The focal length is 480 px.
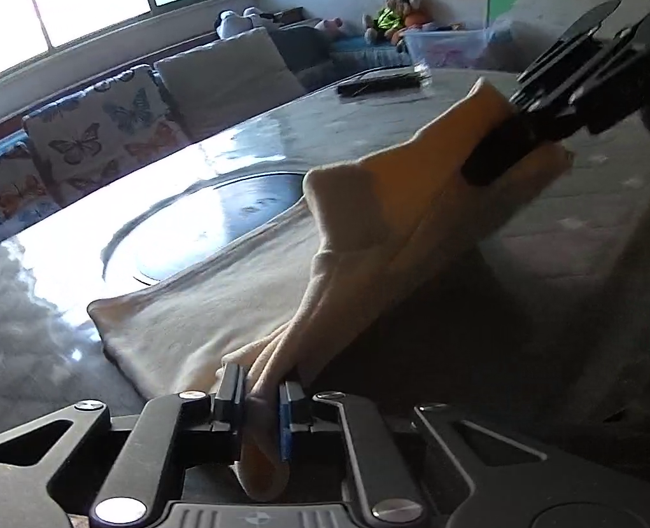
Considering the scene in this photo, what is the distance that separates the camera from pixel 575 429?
0.668 feet

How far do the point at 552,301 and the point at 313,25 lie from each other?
2.491 m

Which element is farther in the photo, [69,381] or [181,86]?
[181,86]

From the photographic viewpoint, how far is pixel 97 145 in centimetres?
171.4

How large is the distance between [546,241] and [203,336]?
0.889 ft

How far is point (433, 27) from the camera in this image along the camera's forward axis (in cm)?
187.8

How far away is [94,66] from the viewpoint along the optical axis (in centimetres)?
233.1

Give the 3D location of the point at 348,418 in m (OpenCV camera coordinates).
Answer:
(0.005, 0.032, 0.095)

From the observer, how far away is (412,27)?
6.428 feet

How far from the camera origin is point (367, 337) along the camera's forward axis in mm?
299

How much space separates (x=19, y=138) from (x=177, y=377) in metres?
1.902

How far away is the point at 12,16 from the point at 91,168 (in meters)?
1.400

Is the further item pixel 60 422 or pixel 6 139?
pixel 6 139

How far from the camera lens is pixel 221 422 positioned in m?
0.104

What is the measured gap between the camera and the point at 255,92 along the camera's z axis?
2057mm

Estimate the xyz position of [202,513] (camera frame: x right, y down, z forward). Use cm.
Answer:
(-1.6, 3.5, 5.9)

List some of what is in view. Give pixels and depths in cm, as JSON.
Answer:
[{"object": "cream-coloured garment", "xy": [206, 322], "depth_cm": 34.1}, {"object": "butterfly-print sofa", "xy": [79, 150], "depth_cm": 168.3}, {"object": "grey quilted table", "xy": [14, 341], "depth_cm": 37.9}]
